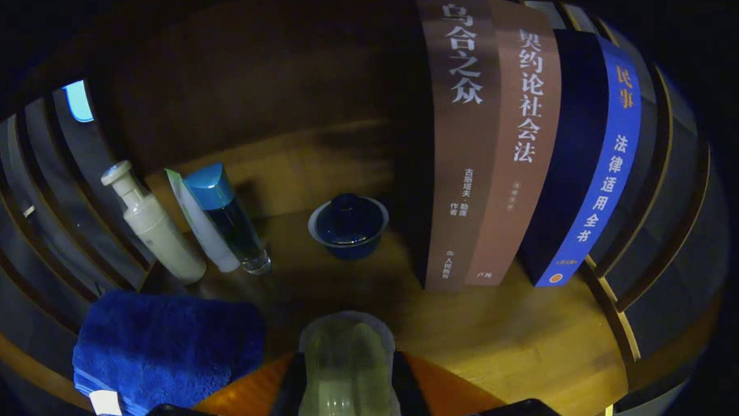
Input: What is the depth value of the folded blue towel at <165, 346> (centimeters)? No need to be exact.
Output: ~12 cm
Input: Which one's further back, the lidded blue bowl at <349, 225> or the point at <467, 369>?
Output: the lidded blue bowl at <349, 225>
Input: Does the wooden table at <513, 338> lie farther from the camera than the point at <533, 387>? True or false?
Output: true
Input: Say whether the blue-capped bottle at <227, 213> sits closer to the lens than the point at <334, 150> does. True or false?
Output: true
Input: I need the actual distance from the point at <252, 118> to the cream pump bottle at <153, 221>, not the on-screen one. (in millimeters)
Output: ~165 mm
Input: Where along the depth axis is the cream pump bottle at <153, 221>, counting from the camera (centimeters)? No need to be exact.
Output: ~20 cm
